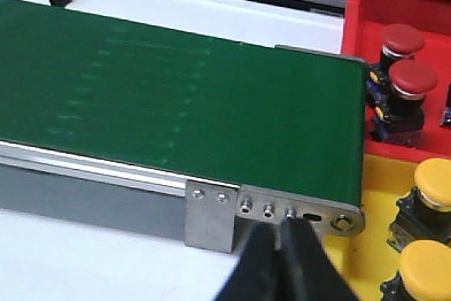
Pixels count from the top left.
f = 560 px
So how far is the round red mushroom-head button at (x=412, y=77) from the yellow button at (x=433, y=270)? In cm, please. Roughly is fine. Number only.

17

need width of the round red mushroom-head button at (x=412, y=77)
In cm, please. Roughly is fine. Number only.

4

